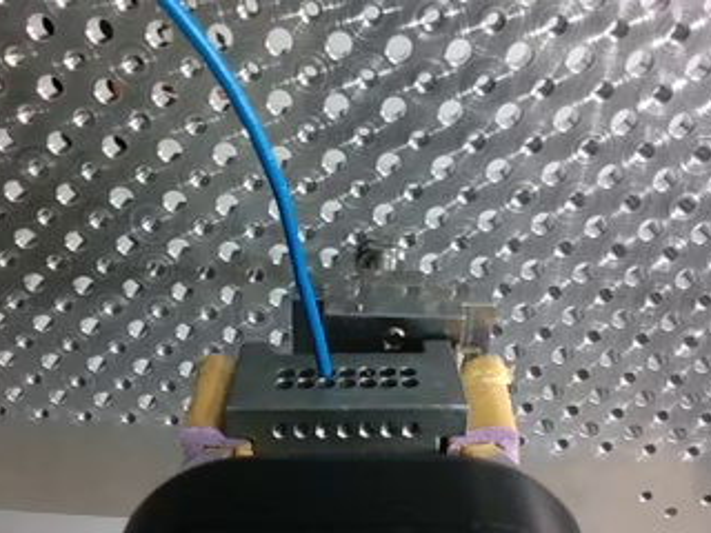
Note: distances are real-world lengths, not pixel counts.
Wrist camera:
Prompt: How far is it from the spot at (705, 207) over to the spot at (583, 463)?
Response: 5.1 in

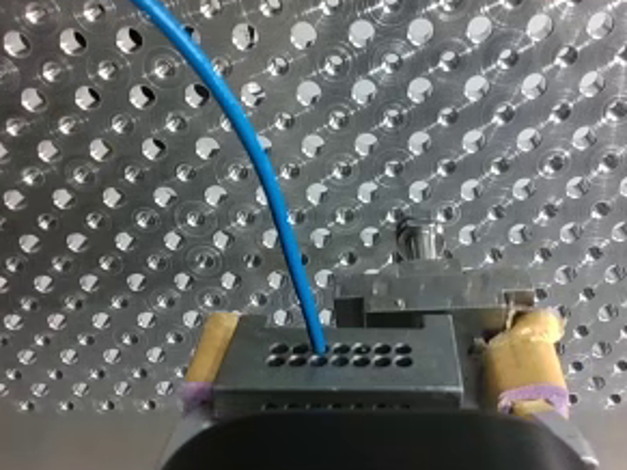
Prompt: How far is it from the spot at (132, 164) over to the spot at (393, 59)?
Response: 4.2 in

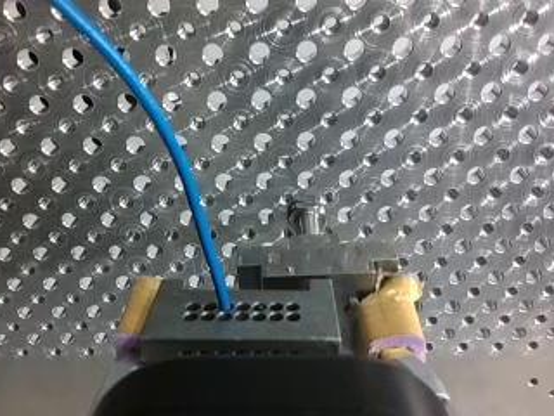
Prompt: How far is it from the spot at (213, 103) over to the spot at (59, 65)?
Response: 2.7 in

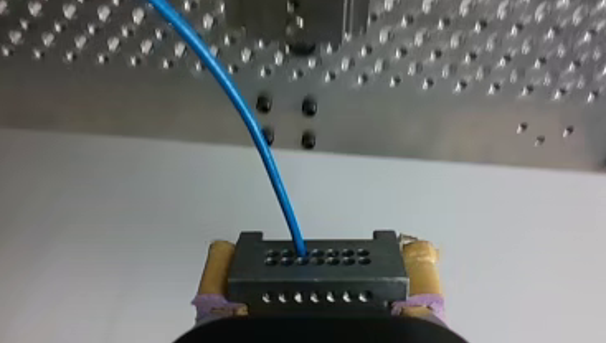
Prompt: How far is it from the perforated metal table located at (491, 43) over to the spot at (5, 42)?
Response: 11.4 in

